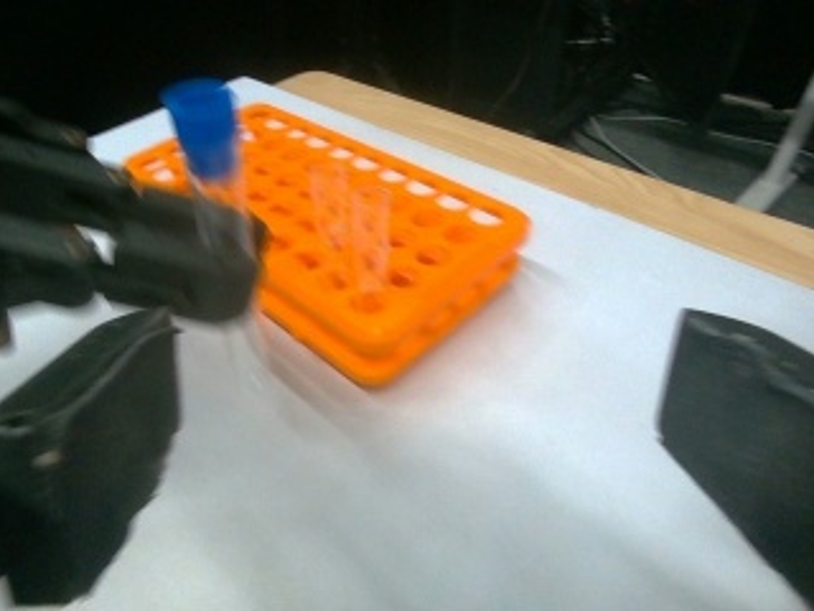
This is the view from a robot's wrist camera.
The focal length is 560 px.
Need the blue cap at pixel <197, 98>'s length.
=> 22 millimetres
